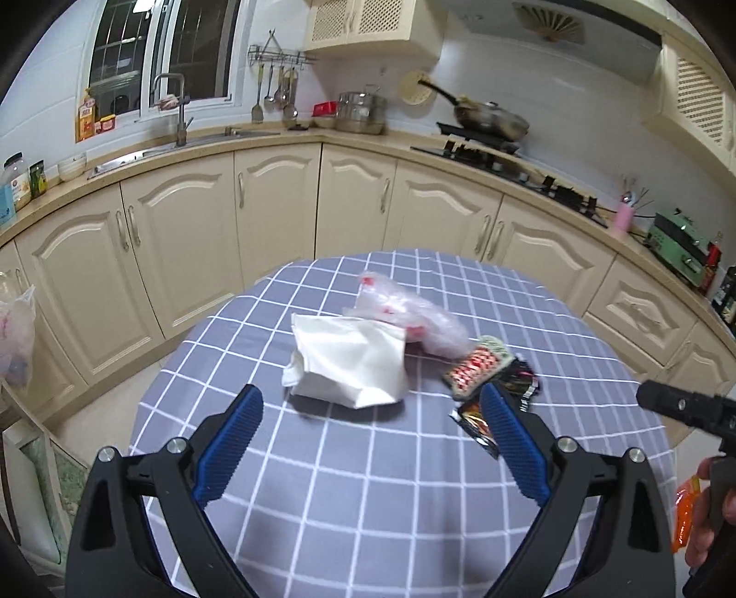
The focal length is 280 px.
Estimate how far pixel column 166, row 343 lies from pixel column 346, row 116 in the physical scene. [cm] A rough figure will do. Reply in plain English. Somewhere around 141 centimeters.
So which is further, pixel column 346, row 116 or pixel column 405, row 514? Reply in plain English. Looks like pixel column 346, row 116.
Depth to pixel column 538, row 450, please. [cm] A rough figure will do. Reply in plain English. Around 6 centimeters.
